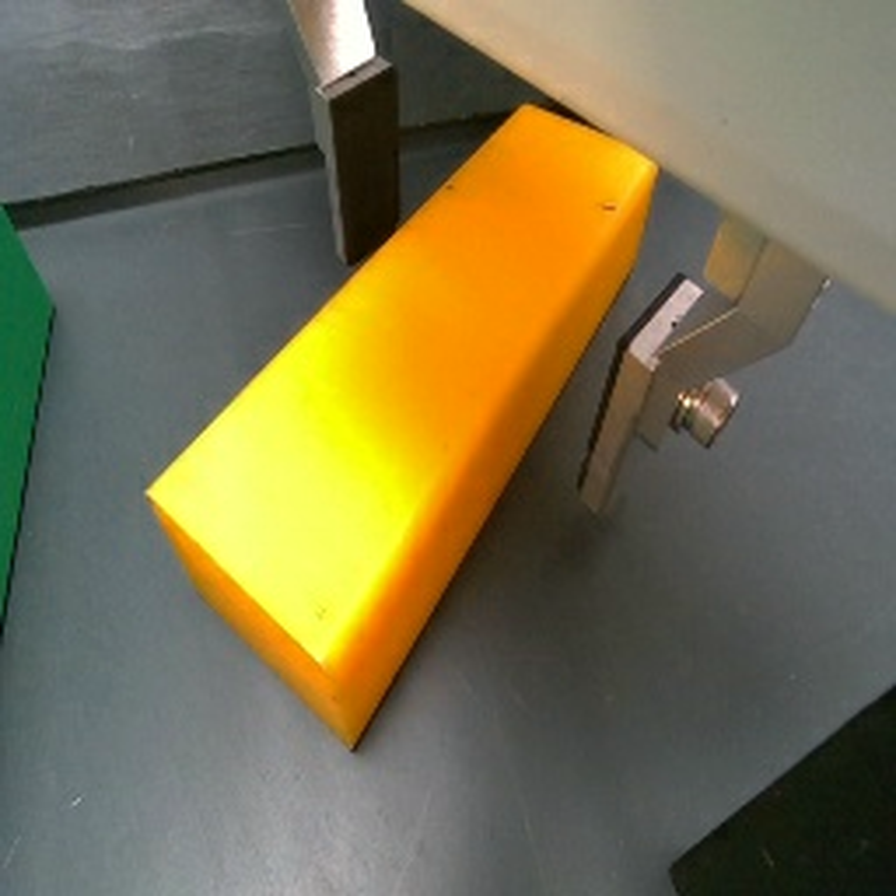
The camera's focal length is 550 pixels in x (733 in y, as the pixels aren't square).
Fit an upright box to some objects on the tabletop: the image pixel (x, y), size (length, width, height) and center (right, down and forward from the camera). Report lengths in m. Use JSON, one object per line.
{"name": "yellow rectangular block", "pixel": [334, 502], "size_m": [0.146, 0.050, 0.032], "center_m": [0.003, -0.017, 0.146]}

